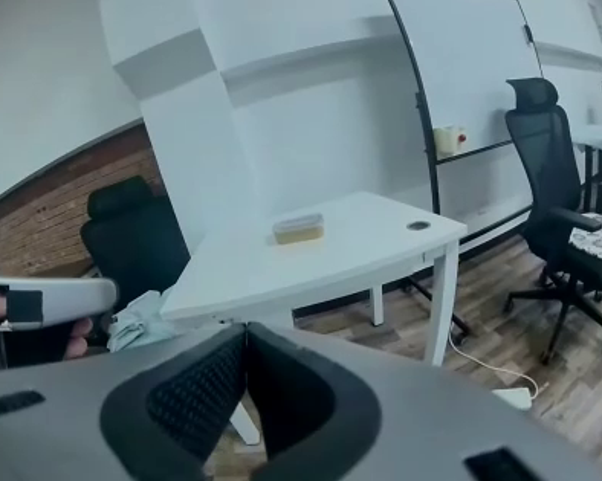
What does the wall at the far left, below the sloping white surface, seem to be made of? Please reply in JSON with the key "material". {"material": "brick"}
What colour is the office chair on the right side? Black
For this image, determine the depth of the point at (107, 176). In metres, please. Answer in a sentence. Its depth is about 0.981 m.
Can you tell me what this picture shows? A gripper's dark fingers point toward a white table with a small container on it, in a room with black office chairs, a whiteboard and a wood-look floor.
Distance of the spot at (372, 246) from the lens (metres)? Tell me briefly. 0.583 m, roughly.
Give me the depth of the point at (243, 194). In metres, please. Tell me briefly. Roughly 0.982 m from the viewpoint.
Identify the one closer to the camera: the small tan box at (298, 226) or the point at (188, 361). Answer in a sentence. The nearer one is the point at (188, 361).
